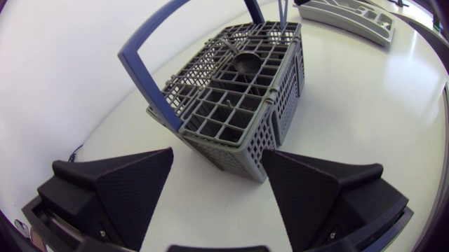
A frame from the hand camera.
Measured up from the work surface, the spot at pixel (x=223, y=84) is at 12 centimetres.
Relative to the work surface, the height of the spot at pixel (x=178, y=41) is 4 centimetres.
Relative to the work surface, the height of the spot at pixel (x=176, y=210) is 0 centimetres.
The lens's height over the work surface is 22 centimetres.
